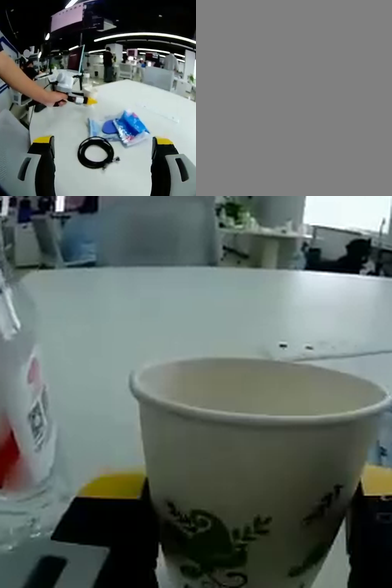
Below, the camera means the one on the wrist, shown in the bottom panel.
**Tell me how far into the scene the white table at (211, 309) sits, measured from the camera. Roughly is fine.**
About 53 cm.

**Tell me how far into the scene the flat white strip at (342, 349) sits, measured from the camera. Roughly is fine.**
About 40 cm.

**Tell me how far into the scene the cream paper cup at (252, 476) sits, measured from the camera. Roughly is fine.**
About 7 cm.

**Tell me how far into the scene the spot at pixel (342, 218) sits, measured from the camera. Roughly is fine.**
About 312 cm.

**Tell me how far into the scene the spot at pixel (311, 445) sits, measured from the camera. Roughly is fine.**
About 6 cm.

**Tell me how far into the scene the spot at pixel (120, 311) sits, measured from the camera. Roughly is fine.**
About 50 cm.

